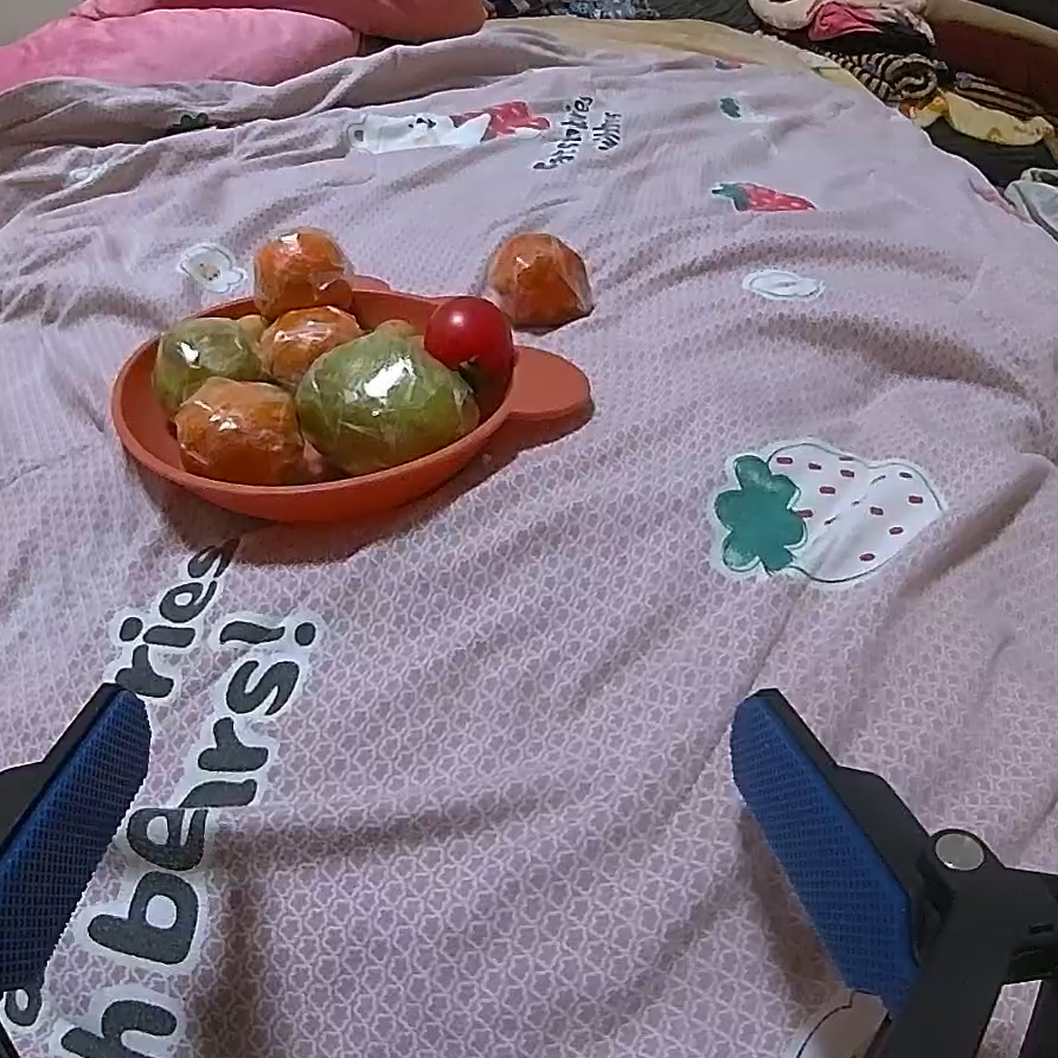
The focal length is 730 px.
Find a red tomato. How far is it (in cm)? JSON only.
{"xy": [470, 332], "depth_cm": 22.6}
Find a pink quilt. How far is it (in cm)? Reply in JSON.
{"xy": [684, 604], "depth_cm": 17.1}
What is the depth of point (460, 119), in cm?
53.1
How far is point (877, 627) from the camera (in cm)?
15.5
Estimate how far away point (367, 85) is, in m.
0.597
